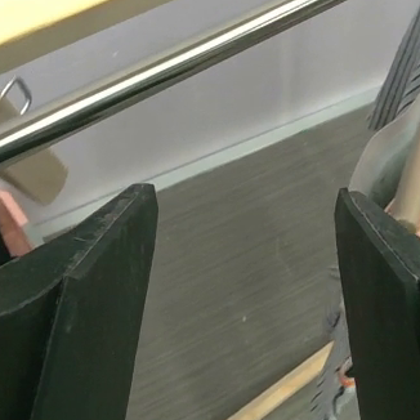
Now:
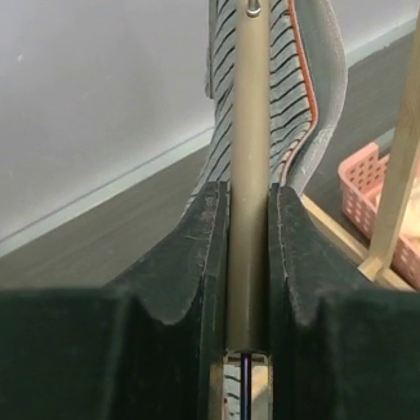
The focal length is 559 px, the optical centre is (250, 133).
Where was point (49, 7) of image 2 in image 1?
[150, 11]
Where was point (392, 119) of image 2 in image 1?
out of view
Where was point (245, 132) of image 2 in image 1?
moved
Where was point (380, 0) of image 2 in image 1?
out of view
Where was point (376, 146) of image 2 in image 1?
out of view
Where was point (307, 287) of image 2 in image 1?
on the gripper
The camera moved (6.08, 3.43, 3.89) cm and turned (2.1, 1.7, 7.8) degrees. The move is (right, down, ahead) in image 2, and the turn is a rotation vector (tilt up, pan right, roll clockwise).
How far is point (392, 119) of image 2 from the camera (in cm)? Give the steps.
Same point in image 1: out of view, so can't triangulate
Depth ≈ 79.2 cm
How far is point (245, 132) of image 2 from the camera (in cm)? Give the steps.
Same point in image 1: it moved, so can't triangulate
Depth ≈ 14.5 cm
